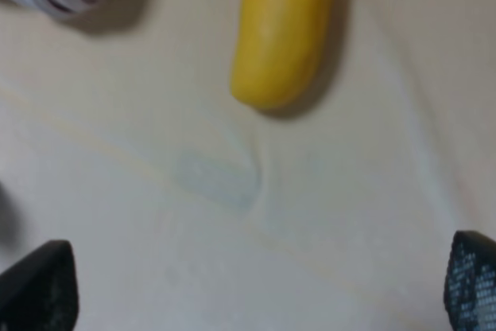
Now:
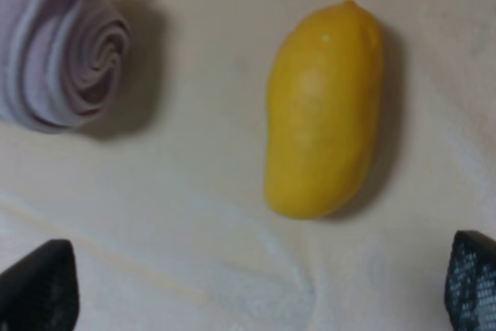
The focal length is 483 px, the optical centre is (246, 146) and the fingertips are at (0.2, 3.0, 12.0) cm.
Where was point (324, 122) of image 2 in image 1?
[285, 18]
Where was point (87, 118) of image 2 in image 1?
[89, 6]
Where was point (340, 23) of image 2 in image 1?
out of view
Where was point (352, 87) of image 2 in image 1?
out of view
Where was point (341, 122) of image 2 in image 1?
[298, 21]
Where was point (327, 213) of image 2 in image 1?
[280, 105]
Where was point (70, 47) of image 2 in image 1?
out of view
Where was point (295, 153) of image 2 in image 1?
[259, 44]
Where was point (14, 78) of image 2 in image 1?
out of view
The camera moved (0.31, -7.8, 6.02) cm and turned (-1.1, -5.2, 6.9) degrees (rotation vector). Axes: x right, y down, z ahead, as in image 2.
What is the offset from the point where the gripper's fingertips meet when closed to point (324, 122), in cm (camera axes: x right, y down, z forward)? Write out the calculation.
Same point in image 1: (285, 18)
Lens distortion: small
Without the rotation = (285, 18) rotated by (1.1, 5.2, -6.9) degrees = (313, 0)
Disparity in y = 0 − 122 = -122 px
Pixels from centre = 0 − 146 = -146 px
Depth = (focal length × move down − pixels from centre × move ahead) ÷ disparity = (483 × (-7.8) − (-146) × 6.02) ÷ (-122) = (-3767.4 − (-878.92)) ÷ (-122) = -2888.48 ÷ (-122) = 23.7 cm
Right of the camera = (x − centre x) × depth ÷ focal length = (324 − 246) × 23.7 ÷ 483 = 3.8 cm
Down from the camera = (y − centre y) × depth ÷ focal length = (122 − 146) × 23.7 ÷ 483 = -1.2 cm
From the fingertips = (right, down, depth) − fingertips = (3.8, -1.2, 23.7) − (0.2, 3.0, 12.0) = (3.6, -4.2, 11.7) cm
Between the fingers? no
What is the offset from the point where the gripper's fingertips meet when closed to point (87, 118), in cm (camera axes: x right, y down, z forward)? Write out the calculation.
Same point in image 1: (89, 6)
Lens distortion: small
Without the rotation = (89, 6) rotated by (1.1, 5.2, -6.9) degrees = (120, 17)
Disparity in y = 17 − 118 = -101 px
Pixels from centre = 17 − 146 = -129 px
Depth = (focal length × move down − pixels from centre × move ahead) ÷ disparity = (483 × (-7.8) − (-129) × 6.02) ÷ (-101) = (-3767.4 − (-776.58)) ÷ (-101) = -2990.82 ÷ (-101) = 29.6 cm
Right of the camera = (x − centre x) × depth ÷ focal length = (87 − 246) × 29.6 ÷ 483 = -9.7 cm
Down from the camera = (y − centre y) × depth ÷ focal length = (118 − 146) × 29.6 ÷ 483 = -1.7 cm
From the fingertips = (right, down, depth) − fingertips = (-9.7, -1.7, 29.6) − (0.2, 3.0, 12.0) = (-9.9, -4.7, 17.6) cm
Between the fingers? no
